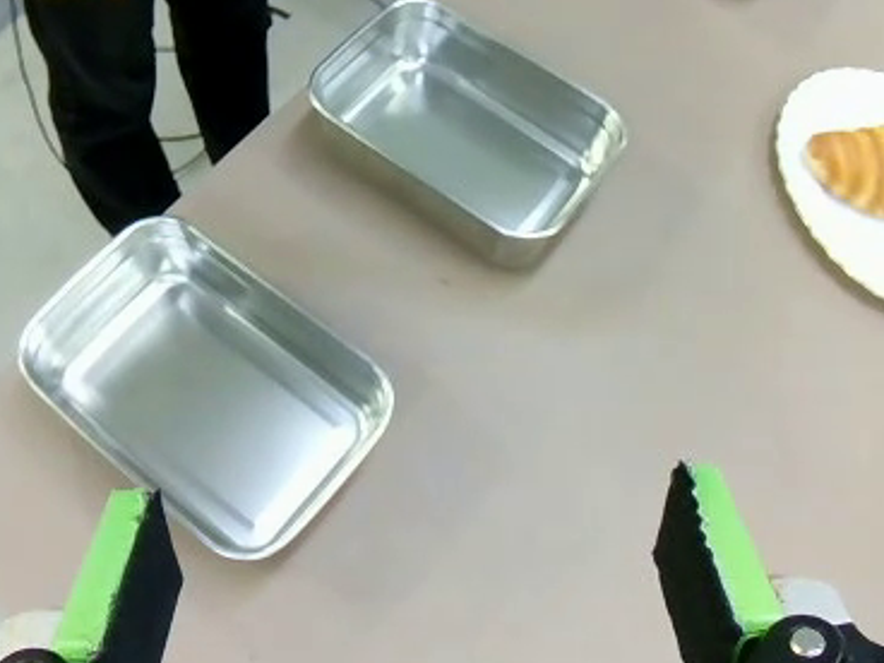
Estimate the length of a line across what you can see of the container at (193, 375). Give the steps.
True size ≈ 12.9 cm
Edges: (125, 471), (280, 296)
Size in pixels = √((280 − 125)² + (471 − 296)²) = 234 px
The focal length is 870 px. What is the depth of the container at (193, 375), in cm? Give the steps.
Depth = focal length × true size / size in pixels = 870 × 12.9 / 234 = 48.0 cm
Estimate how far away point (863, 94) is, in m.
0.617
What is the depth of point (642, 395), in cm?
50.5
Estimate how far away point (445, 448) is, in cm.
48.8
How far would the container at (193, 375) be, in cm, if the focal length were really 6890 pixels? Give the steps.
Depth = focal length × true size / size in pixels = 6890 × 12.9 / 234 = 379.8 cm
